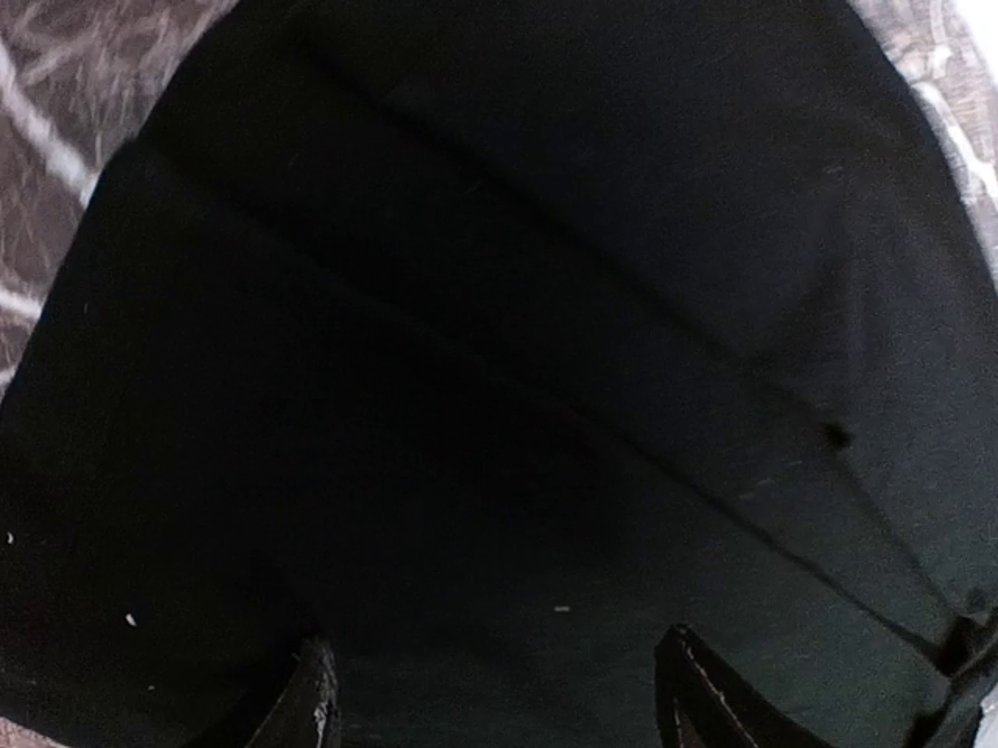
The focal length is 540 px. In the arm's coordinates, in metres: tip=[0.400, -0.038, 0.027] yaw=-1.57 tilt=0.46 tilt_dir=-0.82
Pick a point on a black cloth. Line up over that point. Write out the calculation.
Black cloth: at (490, 342)
Going straight down, the gripper lands at: (474, 622)
Gap right in the picture ≈ 0.004 m
Gap up in the picture ≈ 0.059 m
Picture right, in the arm's axes = (cos(yaw), sin(yaw)) = (cos(-1.57), sin(-1.57)) = (0.001, -1.000)
Picture up, in the arm's axes = (-sin(yaw), cos(yaw)) = (1.000, 0.001)
Move = gap right × picture right + gap up × picture up = 0.004 × (0.001, -1.000) + 0.059 × (1.000, 0.001) = (0.059, -0.004) m
New position = tip + move = (0.400, -0.038) + (0.059, -0.004) = (0.459, -0.042) m
Length of the move = √(0.059² + (-0.004)²) = 0.059 m
Lined up to begin with (within 0.02 m)? 0.059 ≥ 0.02, so no
